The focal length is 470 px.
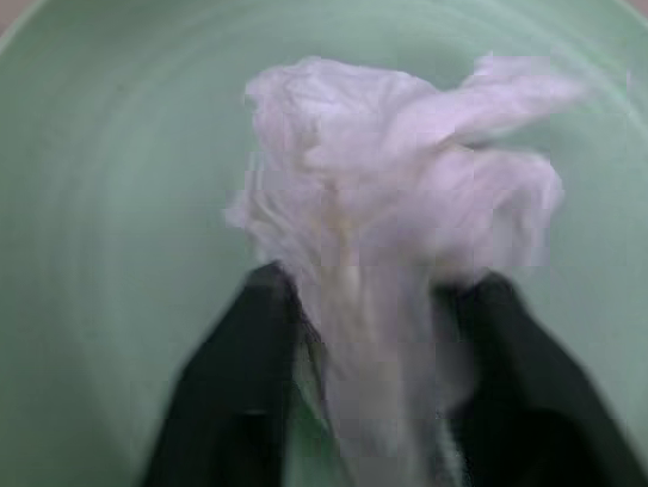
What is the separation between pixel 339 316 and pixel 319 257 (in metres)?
0.011

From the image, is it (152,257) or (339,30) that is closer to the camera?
(152,257)

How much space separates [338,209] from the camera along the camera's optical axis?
85 mm

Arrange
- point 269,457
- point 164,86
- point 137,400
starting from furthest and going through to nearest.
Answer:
point 164,86
point 137,400
point 269,457

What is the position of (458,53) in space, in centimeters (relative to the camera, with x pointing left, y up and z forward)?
(-4.2, 5.9, 14.7)

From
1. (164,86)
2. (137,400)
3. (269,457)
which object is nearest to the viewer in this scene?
(269,457)

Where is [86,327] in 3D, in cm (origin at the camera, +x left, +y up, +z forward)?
(4.8, -1.7, 9.4)

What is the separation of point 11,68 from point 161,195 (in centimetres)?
3.8

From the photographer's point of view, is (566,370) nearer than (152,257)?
Yes

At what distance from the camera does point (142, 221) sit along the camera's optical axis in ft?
0.351

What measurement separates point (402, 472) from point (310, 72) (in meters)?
0.081

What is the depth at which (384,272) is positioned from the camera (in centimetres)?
8.2

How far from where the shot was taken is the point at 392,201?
0.288 feet

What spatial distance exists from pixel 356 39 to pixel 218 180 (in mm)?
63

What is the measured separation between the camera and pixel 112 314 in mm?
97

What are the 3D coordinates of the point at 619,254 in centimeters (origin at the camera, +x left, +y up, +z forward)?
(-8.5, -0.3, 13.6)

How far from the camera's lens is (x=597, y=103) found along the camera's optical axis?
0.149m

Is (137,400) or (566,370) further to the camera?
(137,400)

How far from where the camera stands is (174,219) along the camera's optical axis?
0.108 meters

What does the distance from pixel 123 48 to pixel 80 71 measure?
0.014 m

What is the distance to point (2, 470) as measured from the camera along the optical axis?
0.231ft

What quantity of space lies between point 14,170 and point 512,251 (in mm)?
102

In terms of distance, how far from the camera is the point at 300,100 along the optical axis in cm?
9.7
